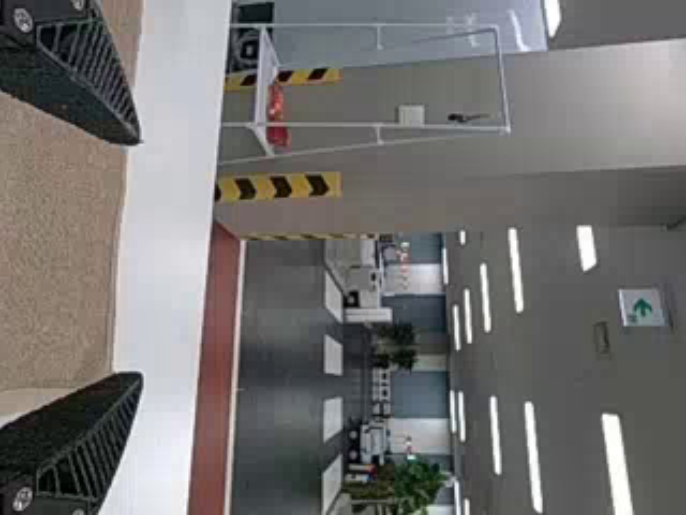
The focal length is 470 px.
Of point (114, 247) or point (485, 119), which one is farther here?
point (485, 119)

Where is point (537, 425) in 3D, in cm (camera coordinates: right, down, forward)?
(232.2, 201.9, 566.0)

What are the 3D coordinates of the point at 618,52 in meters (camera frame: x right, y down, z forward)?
(1.331, -0.992, 2.283)

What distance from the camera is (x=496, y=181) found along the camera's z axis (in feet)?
7.457

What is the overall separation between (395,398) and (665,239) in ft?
36.848

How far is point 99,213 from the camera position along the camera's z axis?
1.322ft

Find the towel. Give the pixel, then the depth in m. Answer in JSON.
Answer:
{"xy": [39, 245], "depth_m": 0.335}

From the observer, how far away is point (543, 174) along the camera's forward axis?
2.212 meters

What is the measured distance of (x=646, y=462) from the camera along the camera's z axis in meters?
3.178

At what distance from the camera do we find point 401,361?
43.798ft

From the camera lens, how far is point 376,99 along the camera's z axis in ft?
7.867

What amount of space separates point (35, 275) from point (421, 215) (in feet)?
8.045

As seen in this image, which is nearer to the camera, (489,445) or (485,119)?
(485,119)

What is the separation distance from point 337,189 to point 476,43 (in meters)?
1.090

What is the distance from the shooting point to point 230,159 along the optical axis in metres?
2.397

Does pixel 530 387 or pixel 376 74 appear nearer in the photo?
pixel 376 74

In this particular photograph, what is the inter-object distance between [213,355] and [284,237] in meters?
0.865

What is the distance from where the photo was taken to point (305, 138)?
239.3 centimetres
